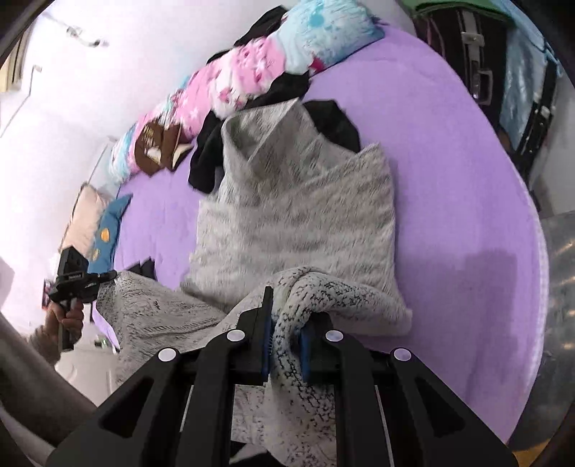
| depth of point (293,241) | 370 mm |
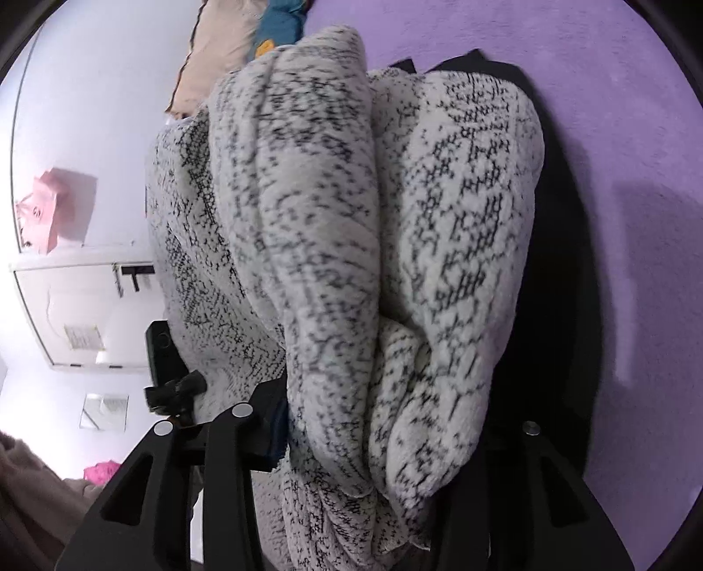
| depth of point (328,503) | 70 mm |
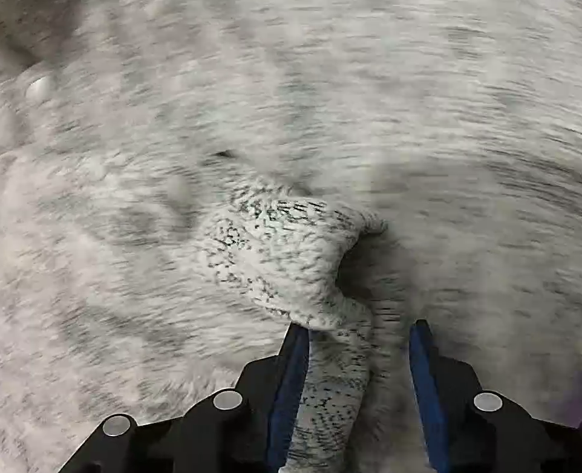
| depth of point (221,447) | 63 mm |
